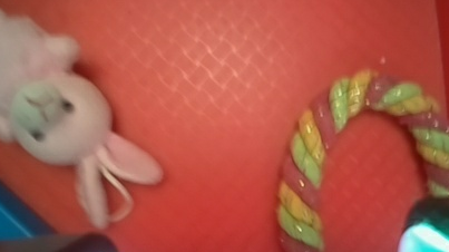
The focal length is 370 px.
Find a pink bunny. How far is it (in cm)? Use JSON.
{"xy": [11, 67], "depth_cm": 13.7}
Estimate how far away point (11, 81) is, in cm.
13.7
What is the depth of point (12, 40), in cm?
13.8
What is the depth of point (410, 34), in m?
0.186
